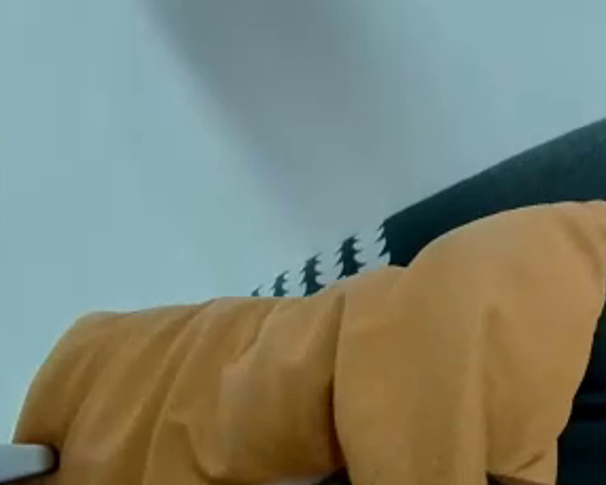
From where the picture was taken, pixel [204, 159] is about 49 cm away.
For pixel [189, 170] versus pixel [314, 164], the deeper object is pixel [189, 170].
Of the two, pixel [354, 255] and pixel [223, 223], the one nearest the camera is pixel [354, 255].
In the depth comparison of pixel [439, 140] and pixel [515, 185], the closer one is pixel [515, 185].
